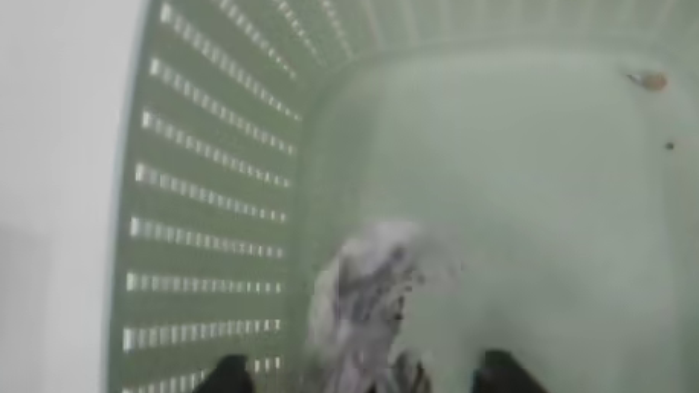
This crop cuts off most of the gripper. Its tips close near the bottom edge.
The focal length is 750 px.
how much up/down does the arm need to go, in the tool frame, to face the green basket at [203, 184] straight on up: 0.006 m
